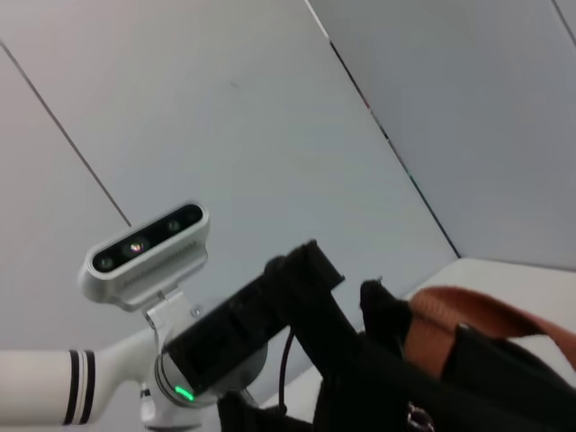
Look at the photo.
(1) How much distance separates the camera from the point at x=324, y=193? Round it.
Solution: Close to 0.92 m.
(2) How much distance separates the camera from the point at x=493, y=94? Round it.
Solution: Close to 0.68 m.
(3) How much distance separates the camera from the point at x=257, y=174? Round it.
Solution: Close to 0.89 m.
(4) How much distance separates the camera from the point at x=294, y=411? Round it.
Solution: Close to 0.80 m.
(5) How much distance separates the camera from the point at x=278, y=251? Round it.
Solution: Close to 0.90 m.
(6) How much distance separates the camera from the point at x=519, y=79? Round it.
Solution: Close to 0.64 m.
